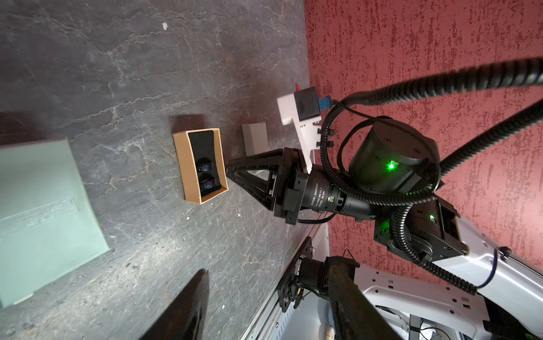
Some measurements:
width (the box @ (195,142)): 52 mm
